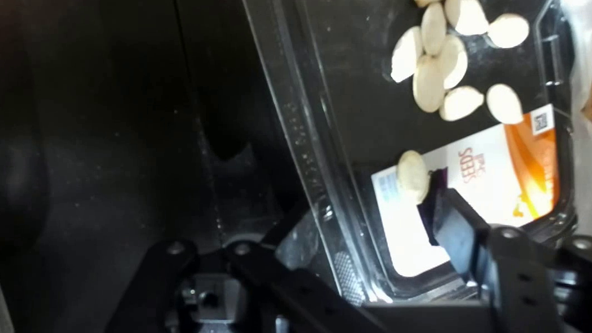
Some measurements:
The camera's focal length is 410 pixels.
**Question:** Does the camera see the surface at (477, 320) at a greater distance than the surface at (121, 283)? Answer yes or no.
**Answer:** No.

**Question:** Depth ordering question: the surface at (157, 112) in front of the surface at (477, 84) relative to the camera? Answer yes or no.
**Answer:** Yes.

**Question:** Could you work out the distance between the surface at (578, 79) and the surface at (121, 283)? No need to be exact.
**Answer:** 214 millimetres.

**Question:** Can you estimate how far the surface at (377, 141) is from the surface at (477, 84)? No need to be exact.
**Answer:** 51 millimetres.

